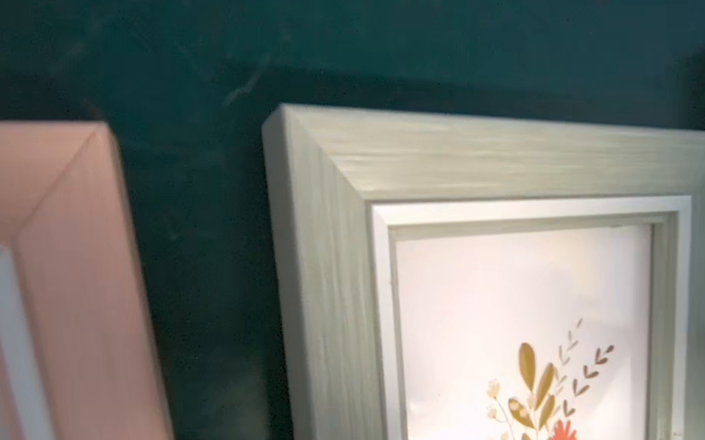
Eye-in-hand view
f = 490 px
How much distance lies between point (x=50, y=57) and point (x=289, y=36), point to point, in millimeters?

45 mm

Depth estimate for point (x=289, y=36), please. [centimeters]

12 cm

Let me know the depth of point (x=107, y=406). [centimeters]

10 cm

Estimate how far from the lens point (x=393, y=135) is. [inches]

4 in

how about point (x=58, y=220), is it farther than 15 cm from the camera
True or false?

false

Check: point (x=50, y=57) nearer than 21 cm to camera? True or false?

true

